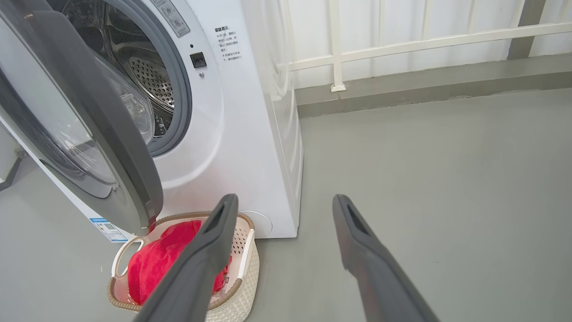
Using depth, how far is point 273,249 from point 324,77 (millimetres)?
1105 millimetres
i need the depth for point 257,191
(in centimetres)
54.6 centimetres
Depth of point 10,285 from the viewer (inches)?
27.5 inches
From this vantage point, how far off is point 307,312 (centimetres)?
48.8 centimetres
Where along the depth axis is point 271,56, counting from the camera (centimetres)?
51.1 centimetres
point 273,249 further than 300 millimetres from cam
Yep
